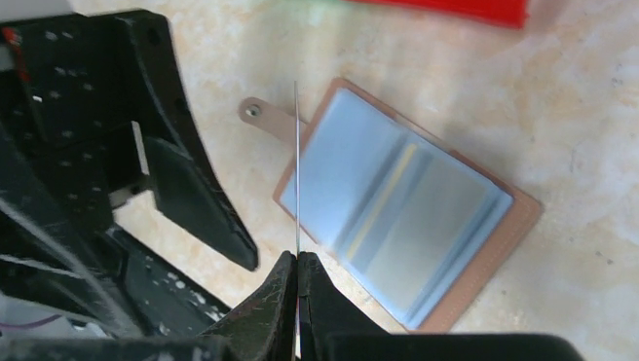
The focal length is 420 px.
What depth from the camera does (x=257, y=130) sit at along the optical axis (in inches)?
13.73

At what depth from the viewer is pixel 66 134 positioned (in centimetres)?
17.8

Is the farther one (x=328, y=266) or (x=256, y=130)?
(x=256, y=130)

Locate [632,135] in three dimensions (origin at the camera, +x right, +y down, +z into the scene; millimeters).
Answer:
(144, -20, 195)

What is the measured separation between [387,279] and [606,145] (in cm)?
13.2

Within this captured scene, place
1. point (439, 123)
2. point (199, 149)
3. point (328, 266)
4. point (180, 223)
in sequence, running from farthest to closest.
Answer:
point (328, 266) > point (439, 123) > point (180, 223) > point (199, 149)

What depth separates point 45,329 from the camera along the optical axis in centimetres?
58.2

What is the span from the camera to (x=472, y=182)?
0.23 metres

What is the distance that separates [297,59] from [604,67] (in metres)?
0.20

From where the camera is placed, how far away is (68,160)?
0.18m

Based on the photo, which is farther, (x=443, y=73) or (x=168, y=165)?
(x=443, y=73)

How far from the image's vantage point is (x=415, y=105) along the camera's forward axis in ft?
0.86

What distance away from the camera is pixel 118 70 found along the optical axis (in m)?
0.19

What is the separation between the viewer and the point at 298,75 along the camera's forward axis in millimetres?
326

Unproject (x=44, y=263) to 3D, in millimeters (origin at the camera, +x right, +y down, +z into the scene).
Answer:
(-106, 32, 157)

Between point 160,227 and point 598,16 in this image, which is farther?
point 160,227

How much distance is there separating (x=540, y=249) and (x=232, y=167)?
246mm

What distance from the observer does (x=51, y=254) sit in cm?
15.2

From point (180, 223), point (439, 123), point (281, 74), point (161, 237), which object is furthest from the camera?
point (161, 237)

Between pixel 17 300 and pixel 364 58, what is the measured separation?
237mm

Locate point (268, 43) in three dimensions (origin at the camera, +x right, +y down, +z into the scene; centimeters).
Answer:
(-4.2, -11.2, 34.9)

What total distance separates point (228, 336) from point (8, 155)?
120 mm

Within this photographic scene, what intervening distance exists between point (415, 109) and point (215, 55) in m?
0.21
